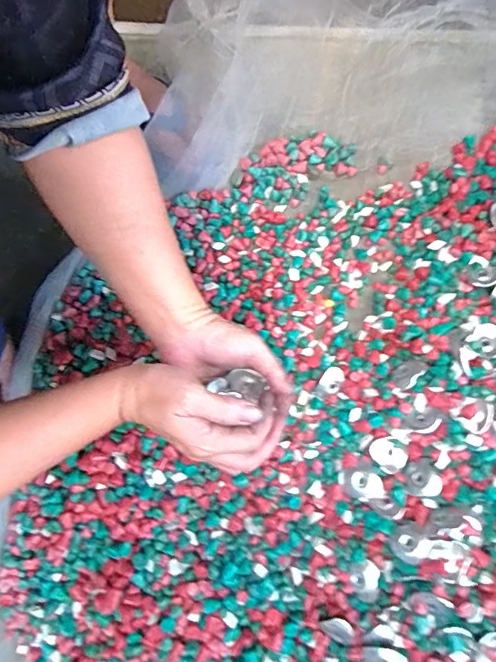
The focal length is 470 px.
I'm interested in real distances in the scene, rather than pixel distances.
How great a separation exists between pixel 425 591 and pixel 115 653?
307 mm

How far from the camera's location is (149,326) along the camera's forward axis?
1.311ft

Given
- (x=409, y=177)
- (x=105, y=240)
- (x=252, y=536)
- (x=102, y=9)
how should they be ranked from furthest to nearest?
(x=409, y=177), (x=252, y=536), (x=105, y=240), (x=102, y=9)

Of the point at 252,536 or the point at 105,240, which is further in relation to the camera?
the point at 252,536

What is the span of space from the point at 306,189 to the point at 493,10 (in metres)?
0.28

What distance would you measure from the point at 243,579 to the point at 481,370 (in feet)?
1.04

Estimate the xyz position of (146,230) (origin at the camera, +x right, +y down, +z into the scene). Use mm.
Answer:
(-77, -77, 358)

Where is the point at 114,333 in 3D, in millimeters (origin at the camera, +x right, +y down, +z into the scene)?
(-142, 2, 505)

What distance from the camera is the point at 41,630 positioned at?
0.49 m

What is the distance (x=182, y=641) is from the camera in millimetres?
462

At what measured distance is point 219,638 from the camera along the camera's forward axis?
18.16 inches

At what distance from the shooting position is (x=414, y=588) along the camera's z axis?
425mm

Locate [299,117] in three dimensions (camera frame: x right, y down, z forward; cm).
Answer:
(6.4, -26.6, 57.7)

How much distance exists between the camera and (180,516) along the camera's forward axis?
19.44 inches

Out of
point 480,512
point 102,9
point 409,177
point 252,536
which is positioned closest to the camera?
point 102,9

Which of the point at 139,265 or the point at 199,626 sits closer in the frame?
the point at 139,265

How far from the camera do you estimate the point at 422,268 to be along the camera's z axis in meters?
0.53

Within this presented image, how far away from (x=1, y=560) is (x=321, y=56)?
2.262 ft

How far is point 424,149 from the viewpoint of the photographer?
557 millimetres

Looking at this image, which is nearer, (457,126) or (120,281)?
(120,281)

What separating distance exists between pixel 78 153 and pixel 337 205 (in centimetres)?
31.8

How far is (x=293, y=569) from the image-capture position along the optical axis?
469mm

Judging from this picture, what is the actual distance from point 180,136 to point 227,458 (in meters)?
0.37
